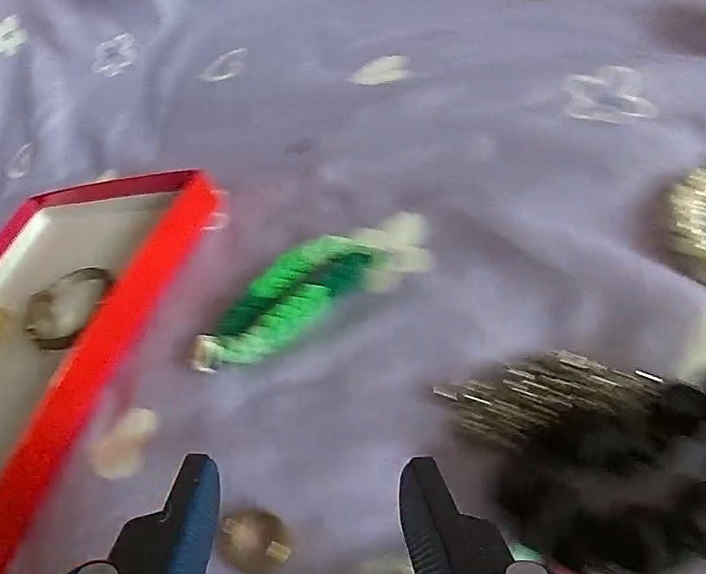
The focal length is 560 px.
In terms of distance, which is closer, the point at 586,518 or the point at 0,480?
the point at 586,518

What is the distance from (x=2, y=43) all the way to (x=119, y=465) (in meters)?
0.50

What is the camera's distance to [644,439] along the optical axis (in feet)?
0.45

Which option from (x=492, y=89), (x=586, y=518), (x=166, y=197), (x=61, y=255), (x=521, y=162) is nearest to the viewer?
(x=586, y=518)

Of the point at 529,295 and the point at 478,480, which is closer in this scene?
the point at 478,480

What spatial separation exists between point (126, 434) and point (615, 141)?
10.24 inches

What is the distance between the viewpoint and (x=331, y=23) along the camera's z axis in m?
0.40

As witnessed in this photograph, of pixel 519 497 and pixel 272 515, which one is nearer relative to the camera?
pixel 519 497

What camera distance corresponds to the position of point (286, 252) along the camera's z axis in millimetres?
275

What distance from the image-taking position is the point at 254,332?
233mm

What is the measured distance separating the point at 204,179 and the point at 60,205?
0.17 meters

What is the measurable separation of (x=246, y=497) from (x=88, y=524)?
0.249 feet

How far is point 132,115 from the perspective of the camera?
0.44 m

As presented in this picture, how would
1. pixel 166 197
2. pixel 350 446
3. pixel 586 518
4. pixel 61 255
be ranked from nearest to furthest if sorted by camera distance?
pixel 586 518
pixel 350 446
pixel 166 197
pixel 61 255

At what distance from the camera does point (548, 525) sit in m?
0.14

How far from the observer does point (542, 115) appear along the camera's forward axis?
0.857 feet

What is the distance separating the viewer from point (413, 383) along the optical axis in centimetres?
20.0

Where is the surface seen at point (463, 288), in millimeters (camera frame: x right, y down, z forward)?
(43, 0, 216)

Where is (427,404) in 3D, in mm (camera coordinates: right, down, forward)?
(26, 41, 192)

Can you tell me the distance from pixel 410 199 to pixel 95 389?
0.18 m

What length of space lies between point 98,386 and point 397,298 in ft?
0.50

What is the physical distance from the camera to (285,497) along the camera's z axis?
0.18 m

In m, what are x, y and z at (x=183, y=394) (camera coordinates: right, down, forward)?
(-0.075, 0.047, 0.237)
